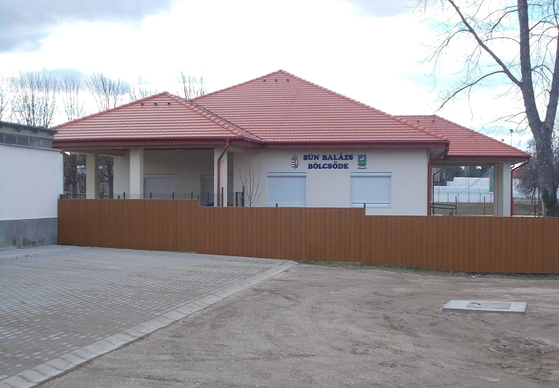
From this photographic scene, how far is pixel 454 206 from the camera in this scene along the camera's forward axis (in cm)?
4741

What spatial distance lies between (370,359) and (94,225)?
1315cm

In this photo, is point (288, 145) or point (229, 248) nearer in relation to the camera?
point (229, 248)

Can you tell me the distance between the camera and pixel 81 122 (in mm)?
22062

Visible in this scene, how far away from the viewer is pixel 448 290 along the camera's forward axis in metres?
12.0

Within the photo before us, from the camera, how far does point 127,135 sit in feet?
66.2

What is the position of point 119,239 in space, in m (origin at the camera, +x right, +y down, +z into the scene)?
(-5.21, 1.49, 17.41)

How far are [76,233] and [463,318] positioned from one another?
13.1m

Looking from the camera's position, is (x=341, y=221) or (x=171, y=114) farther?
(x=171, y=114)

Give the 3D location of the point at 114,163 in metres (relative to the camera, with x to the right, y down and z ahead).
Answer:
(-8.04, -1.50, 26.03)

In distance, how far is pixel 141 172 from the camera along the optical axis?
68.3ft

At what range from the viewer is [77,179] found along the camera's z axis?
4228 cm

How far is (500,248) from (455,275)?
1.46 metres

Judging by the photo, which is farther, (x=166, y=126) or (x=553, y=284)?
(x=166, y=126)

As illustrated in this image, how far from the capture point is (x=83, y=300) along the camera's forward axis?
9.51 m

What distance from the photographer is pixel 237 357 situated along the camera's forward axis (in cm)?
666

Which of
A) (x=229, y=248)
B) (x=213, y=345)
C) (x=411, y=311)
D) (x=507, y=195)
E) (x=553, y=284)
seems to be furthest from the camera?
(x=507, y=195)

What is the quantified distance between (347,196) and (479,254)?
25.4 feet

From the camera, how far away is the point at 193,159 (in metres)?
24.4

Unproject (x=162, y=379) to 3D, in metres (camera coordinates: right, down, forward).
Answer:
(-1.27, 2.01, 5.82)

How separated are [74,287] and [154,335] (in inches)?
149

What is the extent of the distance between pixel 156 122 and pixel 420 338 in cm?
1583

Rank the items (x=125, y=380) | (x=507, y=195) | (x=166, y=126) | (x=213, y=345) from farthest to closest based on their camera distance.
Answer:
(x=507, y=195) → (x=166, y=126) → (x=213, y=345) → (x=125, y=380)
